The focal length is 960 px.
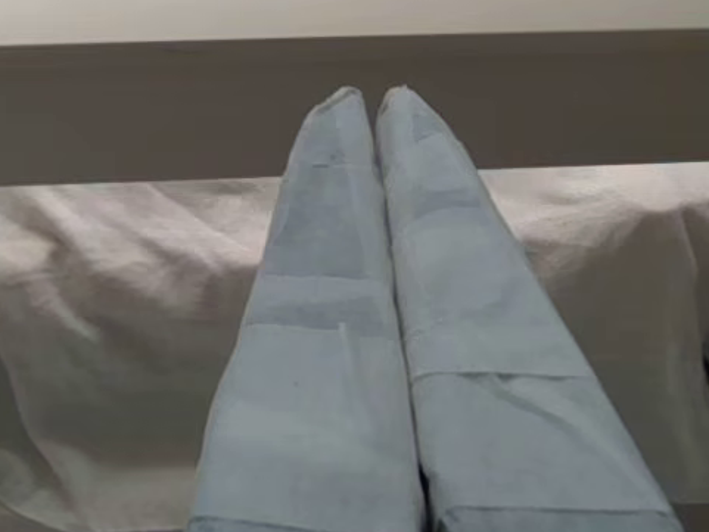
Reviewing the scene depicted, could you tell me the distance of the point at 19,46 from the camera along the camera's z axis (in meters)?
0.469

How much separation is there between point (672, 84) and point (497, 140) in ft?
0.327

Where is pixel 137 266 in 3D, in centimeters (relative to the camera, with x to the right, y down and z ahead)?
(-18.6, -0.1, 80.6)

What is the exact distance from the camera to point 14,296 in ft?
2.585

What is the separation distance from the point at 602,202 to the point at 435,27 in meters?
0.372

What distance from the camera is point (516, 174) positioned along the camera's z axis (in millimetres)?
855

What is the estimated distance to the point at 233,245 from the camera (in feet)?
2.677

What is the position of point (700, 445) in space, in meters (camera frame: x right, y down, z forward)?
(0.304, 0.157, 0.887)

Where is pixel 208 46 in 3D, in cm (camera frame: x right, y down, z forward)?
(-7.6, -11.3, 48.2)

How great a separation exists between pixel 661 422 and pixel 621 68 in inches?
17.46

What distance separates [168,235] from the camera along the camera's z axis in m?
0.817

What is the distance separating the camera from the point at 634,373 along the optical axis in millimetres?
858

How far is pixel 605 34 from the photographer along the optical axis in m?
0.504

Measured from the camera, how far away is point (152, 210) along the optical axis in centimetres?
82.3

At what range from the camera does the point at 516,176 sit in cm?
85.3

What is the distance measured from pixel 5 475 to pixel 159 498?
13.7 centimetres
